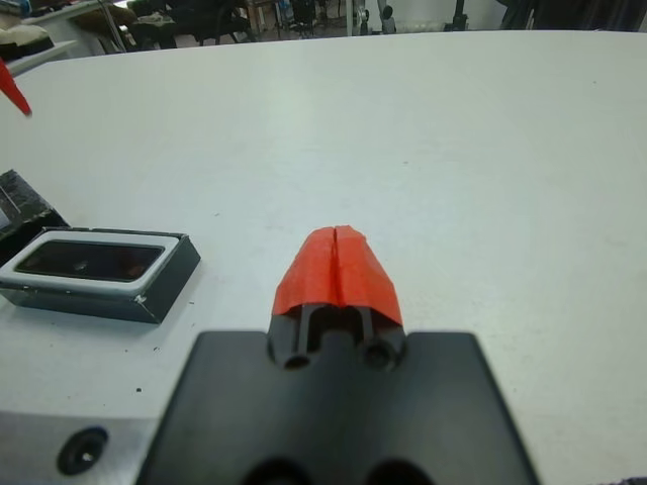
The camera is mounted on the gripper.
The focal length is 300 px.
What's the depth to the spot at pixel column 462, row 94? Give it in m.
0.312 meters
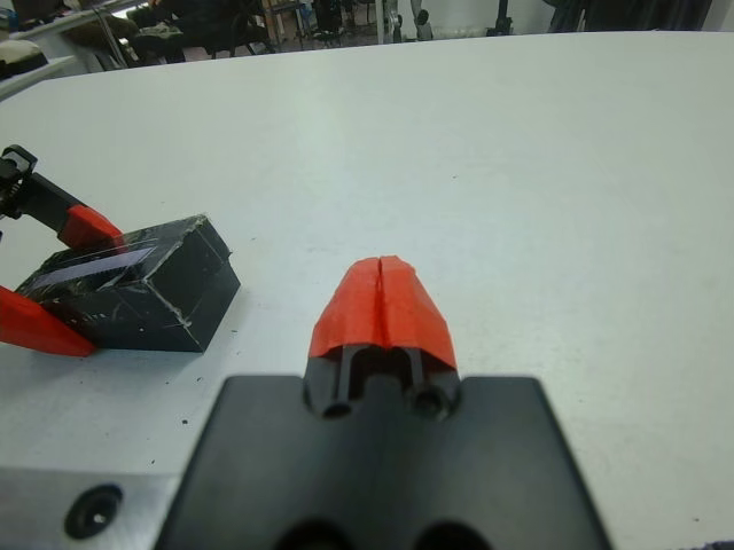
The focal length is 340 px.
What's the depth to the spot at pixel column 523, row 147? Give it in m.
0.266 meters
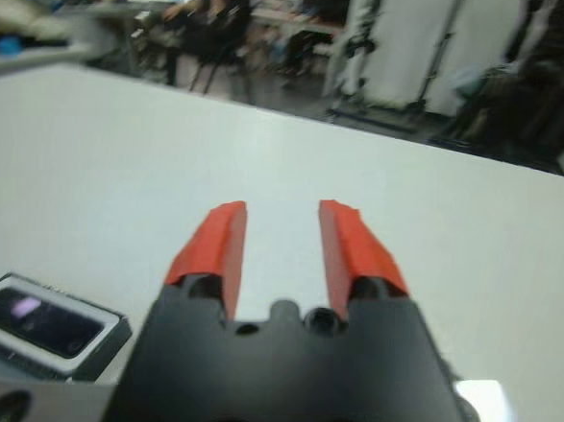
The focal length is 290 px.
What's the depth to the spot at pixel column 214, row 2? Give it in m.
2.231 meters
